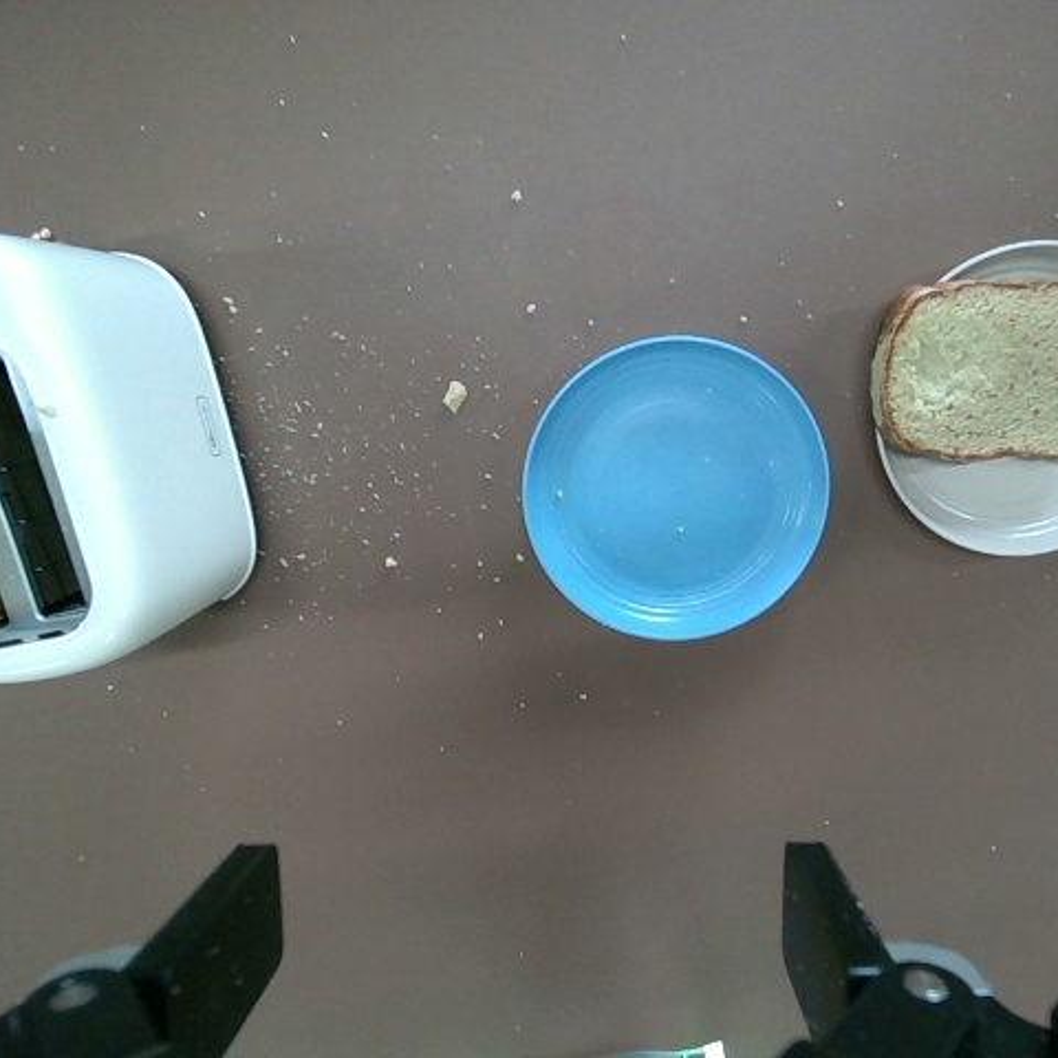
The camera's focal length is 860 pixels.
- straight-line distance the toaster @ (95, 439) to the blue plate @ (675, 486): 13.2 inches
- the blue plate @ (675, 486) real width: 7.7 inches
- camera depth of the blue plate @ (675, 486): 22.3 inches
- estimated depth of the toaster @ (95, 439): 16.3 inches
